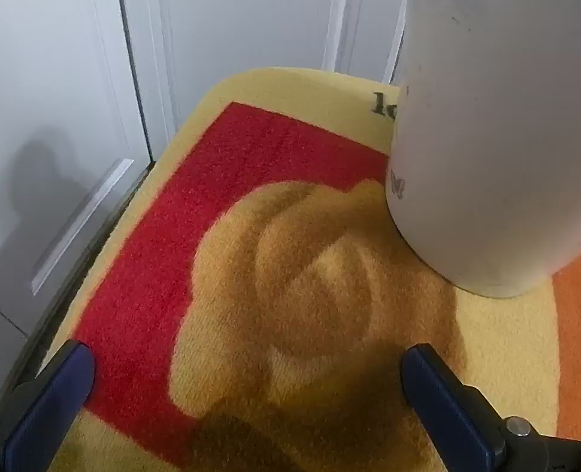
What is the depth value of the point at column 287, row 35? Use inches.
19 inches
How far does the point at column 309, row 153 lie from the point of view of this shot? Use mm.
168 millimetres
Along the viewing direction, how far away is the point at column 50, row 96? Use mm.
425 millimetres
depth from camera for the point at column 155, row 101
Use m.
0.65 metres
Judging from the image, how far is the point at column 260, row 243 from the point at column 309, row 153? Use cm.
6 centimetres
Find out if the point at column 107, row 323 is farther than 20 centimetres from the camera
no
